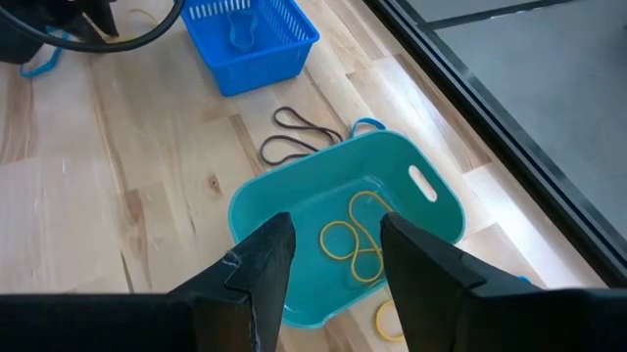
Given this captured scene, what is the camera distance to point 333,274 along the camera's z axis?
0.250 metres

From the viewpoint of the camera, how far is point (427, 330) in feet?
0.244

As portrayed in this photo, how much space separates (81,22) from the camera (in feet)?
0.934

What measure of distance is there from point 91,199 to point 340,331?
0.743ft

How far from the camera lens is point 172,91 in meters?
0.327

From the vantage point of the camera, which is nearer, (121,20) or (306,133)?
(306,133)

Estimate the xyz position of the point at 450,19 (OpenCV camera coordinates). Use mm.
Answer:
(824, -924, 1876)

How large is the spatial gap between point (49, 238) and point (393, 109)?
0.333 metres

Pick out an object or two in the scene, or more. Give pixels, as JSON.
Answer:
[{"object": "teal basket", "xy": [295, 209]}]

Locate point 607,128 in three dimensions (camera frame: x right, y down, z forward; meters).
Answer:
(1.469, -0.227, 1.562)

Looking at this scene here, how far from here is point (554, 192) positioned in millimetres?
297

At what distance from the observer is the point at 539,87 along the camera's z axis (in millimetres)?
1656

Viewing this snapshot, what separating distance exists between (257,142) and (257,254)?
0.243 m

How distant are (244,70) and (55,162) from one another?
0.184m

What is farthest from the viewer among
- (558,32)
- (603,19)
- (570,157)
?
(603,19)

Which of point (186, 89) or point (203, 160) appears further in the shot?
point (186, 89)

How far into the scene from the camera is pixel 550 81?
1.687 meters

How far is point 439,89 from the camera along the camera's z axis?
37.2 cm
